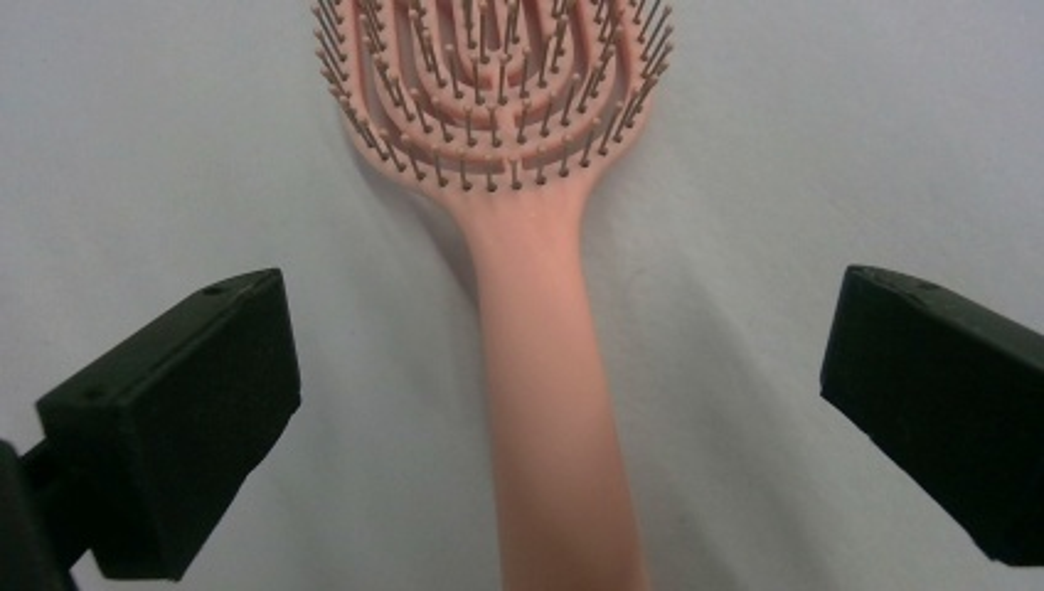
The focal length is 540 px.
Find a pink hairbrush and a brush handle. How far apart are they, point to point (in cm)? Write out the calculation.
Pink hairbrush: pixel (491, 92), depth ≈ 9.3 cm
Brush handle: pixel (570, 545), depth ≈ 8.5 cm
Offset in the image plane ≈ 7.6 cm
Depth offset = 9.3 - 8.5 = 0.8 cm
Distance = √(offset in the image plane² + depth offset²) = √(7.6² + 0.8²) = 7.6 cm
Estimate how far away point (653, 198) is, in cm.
12.8
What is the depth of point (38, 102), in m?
0.128
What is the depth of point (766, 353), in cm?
12.4
